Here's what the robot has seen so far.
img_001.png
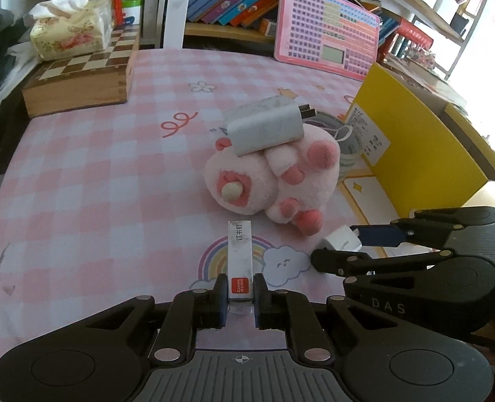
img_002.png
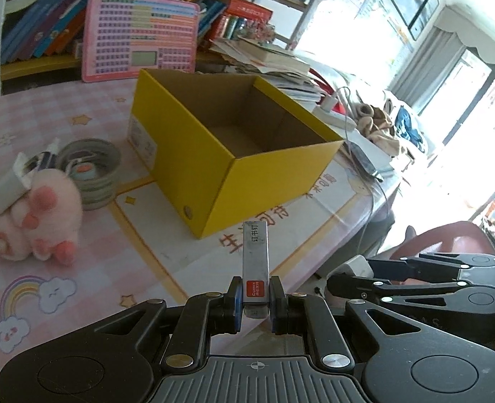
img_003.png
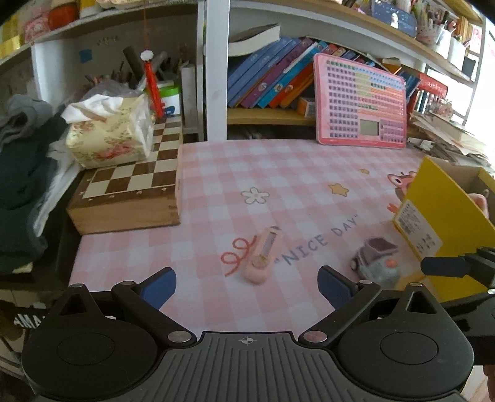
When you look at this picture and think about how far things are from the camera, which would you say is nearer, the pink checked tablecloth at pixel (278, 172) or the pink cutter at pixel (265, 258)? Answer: the pink cutter
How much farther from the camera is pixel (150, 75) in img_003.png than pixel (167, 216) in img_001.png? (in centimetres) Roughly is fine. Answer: 15 cm
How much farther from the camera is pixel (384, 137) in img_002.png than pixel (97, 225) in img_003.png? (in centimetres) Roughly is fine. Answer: 147 cm
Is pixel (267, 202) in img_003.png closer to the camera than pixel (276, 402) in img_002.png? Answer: no
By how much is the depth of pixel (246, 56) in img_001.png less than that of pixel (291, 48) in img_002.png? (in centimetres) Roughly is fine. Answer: 40 cm
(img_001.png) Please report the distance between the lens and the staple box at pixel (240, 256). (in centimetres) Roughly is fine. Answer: 15 cm
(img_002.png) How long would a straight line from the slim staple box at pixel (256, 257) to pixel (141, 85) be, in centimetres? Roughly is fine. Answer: 30 cm
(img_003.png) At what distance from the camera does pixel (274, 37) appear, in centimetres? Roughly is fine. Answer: 37 cm
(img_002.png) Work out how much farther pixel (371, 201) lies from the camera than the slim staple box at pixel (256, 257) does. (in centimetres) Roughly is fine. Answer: 40 cm
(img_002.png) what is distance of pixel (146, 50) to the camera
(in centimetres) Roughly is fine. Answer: 54 cm
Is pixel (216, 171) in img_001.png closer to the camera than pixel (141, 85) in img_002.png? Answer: yes
